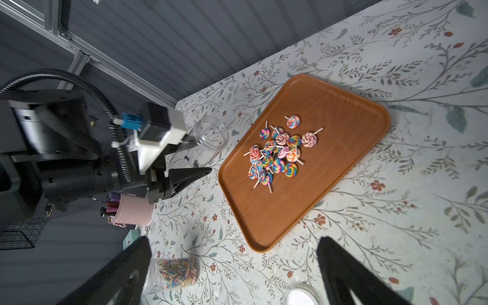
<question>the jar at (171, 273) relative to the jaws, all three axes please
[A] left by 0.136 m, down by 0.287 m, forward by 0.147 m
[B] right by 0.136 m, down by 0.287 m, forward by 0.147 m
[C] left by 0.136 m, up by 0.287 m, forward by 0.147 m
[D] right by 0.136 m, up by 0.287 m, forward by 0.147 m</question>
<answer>[A]</answer>
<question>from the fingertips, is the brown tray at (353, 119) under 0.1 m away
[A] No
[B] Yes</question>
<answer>[A]</answer>
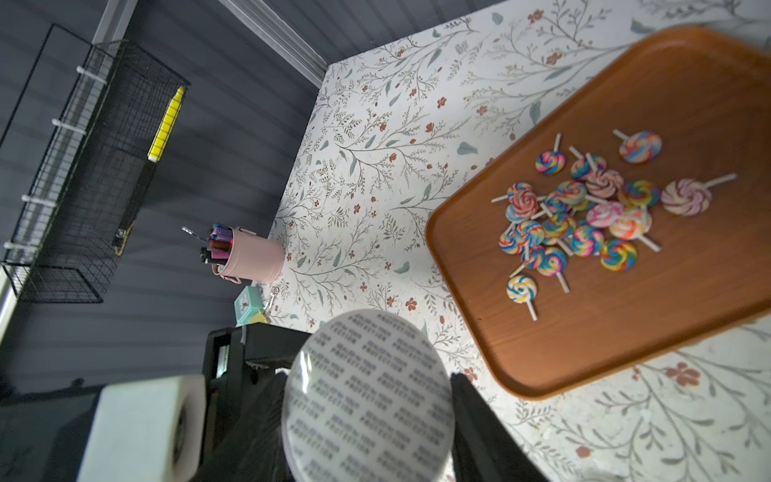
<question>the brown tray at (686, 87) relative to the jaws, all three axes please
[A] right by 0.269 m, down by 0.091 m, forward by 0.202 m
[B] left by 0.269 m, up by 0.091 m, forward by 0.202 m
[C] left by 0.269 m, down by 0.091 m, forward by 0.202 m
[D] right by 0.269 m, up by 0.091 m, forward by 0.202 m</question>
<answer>[D]</answer>
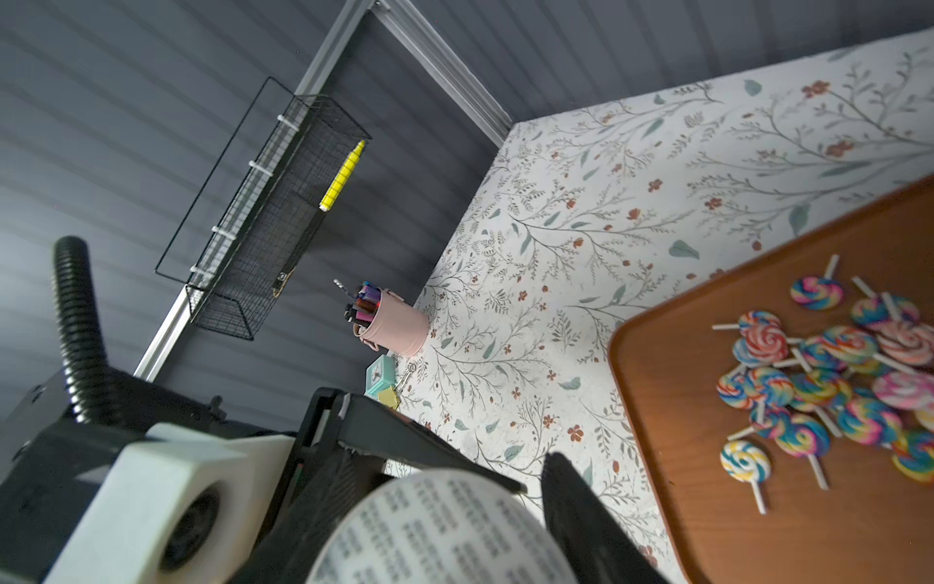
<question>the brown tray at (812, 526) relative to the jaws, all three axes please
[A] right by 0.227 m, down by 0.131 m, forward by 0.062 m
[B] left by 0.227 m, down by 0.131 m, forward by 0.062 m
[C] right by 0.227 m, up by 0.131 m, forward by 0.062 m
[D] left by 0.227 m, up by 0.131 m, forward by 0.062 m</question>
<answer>[A]</answer>
